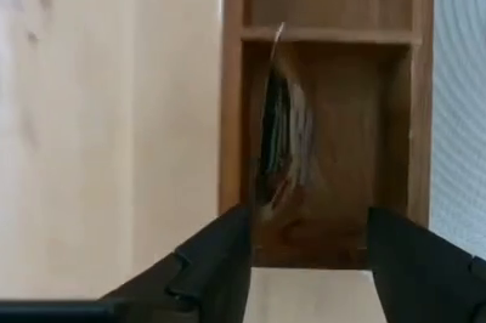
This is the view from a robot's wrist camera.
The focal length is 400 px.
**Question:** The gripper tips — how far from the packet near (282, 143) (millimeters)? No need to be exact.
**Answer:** 60 millimeters

